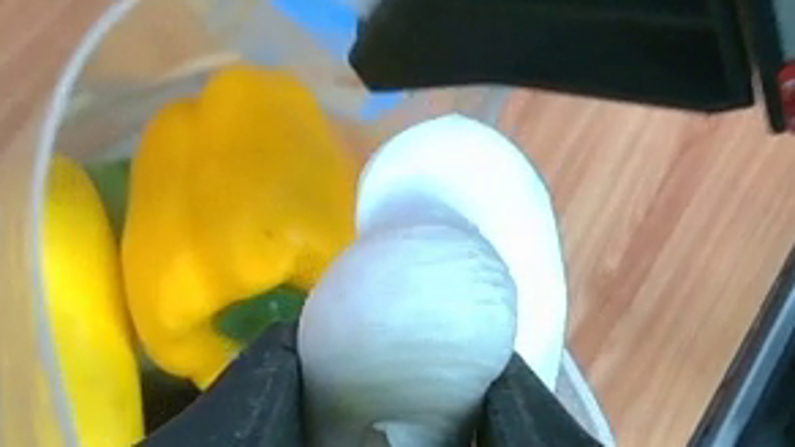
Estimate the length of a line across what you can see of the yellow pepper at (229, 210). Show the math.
Actual span ~ 6.8 cm
Edge pixels: (129, 294), (331, 125)
Span in the image = sqrt((331 - 129)**2 + (294 - 125)**2) = 263 px
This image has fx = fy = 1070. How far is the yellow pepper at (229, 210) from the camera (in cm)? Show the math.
Distance from the camera = focal length * actual span / span in the image = 1070 * 6.8 / 263 = 27.7 cm
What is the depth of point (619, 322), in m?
0.489
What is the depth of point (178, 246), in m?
0.258
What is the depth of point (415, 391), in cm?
12.4
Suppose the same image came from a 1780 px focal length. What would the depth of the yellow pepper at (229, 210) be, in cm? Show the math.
Distance from the camera = focal length * actual span / span in the image = 1780 * 6.8 / 263 = 46.0 cm
